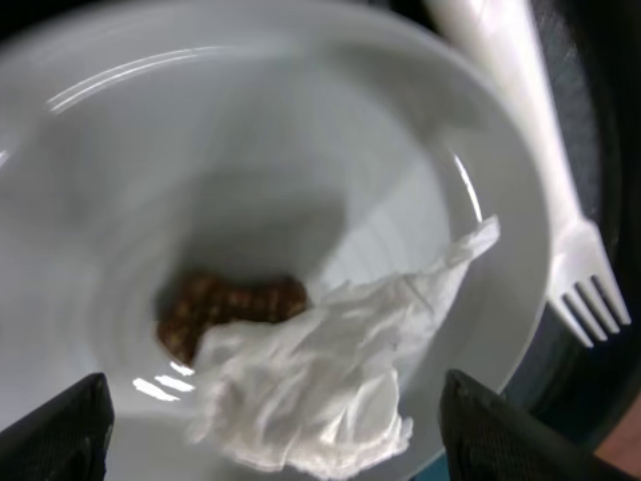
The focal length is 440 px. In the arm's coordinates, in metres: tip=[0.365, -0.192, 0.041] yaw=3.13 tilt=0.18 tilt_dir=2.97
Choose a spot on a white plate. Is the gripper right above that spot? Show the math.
White plate: at (255, 139)
Going straight down, the gripper lands at: (259, 327)
Offset right in the image ≈ 0.001 m
Offset up in the image ≈ 0.047 m
Image right, in the arm's axes = (cos(yaw), sin(yaw)) = (cos(3.13), sin(3.13)) = (-1.000, 0.012)
Image up, in the arm's axes = (-sin(yaw), cos(yaw)) = (-0.012, -1.000)
Move = offset right · image right + offset up · image up = 0.001 · (-1.000, 0.012) + 0.047 · (-0.012, -1.000) = (-0.002, -0.047) m
Goal = tip + move = (0.365, -0.192) + (-0.002, -0.047) = (0.363, -0.239) m
Length of the move = √((-0.002)² + (-0.047)²) = 0.047 m
Lined up (within 0.02 m)? 0.047 ≥ 0.02, so no
